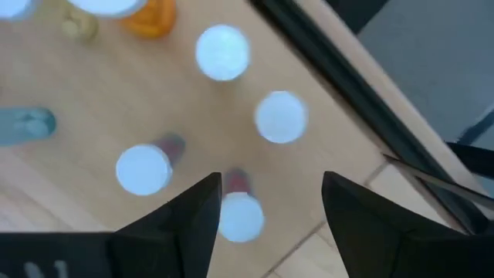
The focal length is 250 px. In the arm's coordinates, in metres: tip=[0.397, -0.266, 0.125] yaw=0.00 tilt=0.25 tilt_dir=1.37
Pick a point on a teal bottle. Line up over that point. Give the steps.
Teal bottle: at (28, 123)
Where the gripper would land: (257, 150)
Error right in the image ≈ -0.150 m
Error up in the image ≈ 0.023 m
Image right, in the arm's axes = (cos(yaw), sin(yaw)) = (cos(0.00), sin(0.00)) = (1.000, 0.000)
Image up, in the arm's axes = (-sin(yaw), cos(yaw)) = (0.000, 1.000)
Move = error right * image right + error up * image up = -0.150 * (1.000, 0.000) + 0.023 * (0.000, 1.000) = (-0.150, 0.023) m
Goal = tip + move = (0.397, -0.266) + (-0.150, 0.023) = (0.247, -0.243) m
Distance to move = sqrt((-0.150)^2 + 0.023^2) = 0.152 m
Lined up already (within 0.02 m)? 0.152 >= 0.02, so no
